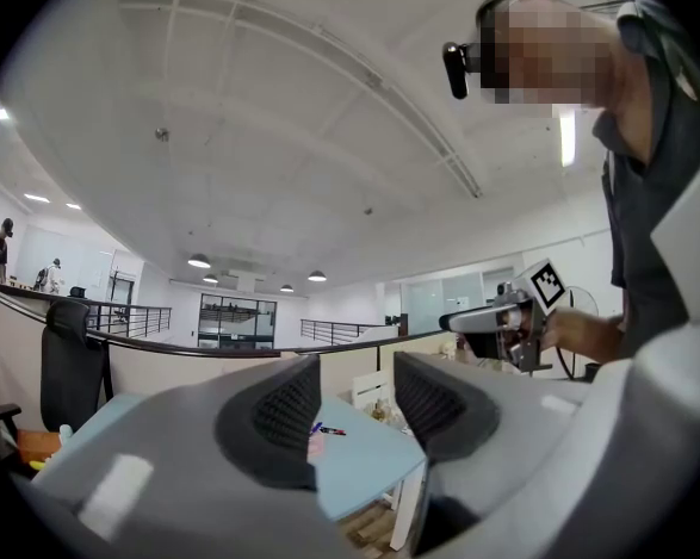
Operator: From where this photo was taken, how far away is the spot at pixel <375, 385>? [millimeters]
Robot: 1204 millimeters
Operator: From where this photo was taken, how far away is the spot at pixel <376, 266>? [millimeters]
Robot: 4660 millimeters
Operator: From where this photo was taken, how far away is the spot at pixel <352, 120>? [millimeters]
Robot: 1873 millimeters
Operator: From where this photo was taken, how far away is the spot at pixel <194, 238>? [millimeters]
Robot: 4101 millimeters
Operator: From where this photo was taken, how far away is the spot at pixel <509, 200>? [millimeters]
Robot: 2506 millimeters
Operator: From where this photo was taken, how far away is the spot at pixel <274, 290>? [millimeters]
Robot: 6726 millimeters
